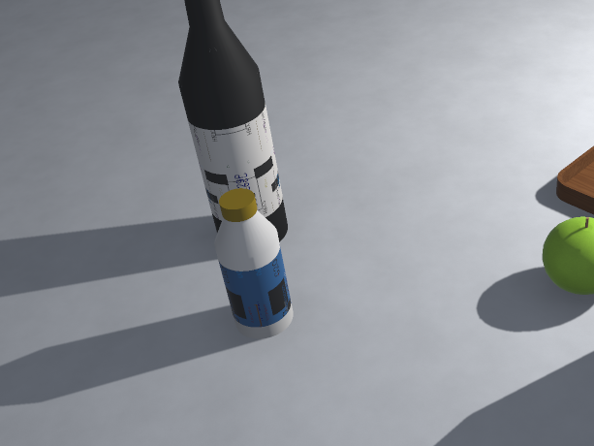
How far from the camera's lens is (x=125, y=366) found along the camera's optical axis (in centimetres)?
69.5

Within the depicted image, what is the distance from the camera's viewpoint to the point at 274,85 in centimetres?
109.3

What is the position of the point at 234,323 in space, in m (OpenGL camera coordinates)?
(-0.059, -0.094, -0.720)

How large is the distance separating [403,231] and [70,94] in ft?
2.012

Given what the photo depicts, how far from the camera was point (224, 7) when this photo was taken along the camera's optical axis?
1.357 meters

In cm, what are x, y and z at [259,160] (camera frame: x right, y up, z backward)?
(-3.6, 6.0, -74.0)

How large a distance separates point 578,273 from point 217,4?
39.1 cm

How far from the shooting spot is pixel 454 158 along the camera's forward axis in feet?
2.905

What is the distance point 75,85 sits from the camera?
1180 mm

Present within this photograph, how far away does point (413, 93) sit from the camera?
1.021m

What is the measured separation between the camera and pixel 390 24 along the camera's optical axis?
47.52 inches

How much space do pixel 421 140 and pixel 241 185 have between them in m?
0.281

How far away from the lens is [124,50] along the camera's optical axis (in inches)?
49.65

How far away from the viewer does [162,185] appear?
92.5 cm

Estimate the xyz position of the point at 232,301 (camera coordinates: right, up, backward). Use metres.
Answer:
(-0.058, -0.070, -0.684)
